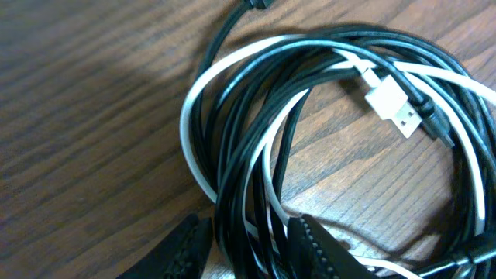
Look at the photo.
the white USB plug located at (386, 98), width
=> 1.5 cm
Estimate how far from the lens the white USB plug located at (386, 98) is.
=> 10.7 cm
